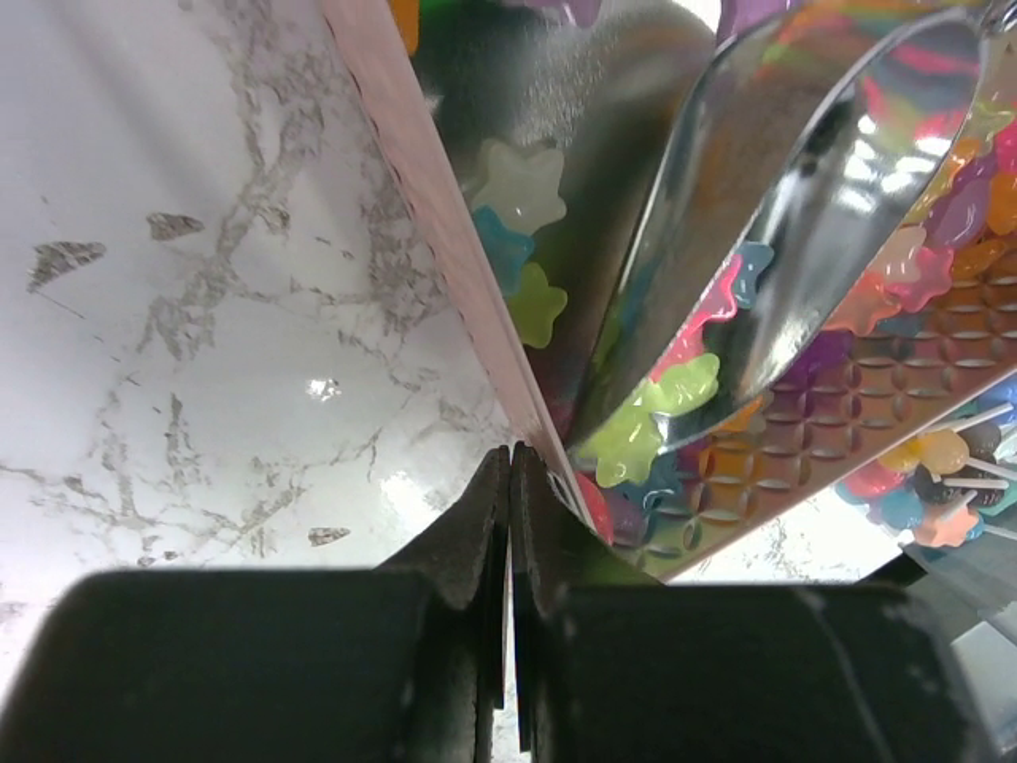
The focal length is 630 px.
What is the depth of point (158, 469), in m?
0.142
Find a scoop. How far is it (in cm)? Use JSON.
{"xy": [795, 207], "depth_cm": 12.5}
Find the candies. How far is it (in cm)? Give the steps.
Pixel: (537, 302)
Opposite edges: (512, 295), (558, 315)
Span in the image = √((558 − 512)² + (315 − 295)²) = 50 px
Physical span ≈ 1.2 cm
Depth = focal length × physical span ÷ span in the image = 630 × 1.2 ÷ 50 = 15.1 cm
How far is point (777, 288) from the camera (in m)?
0.137
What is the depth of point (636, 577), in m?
0.078
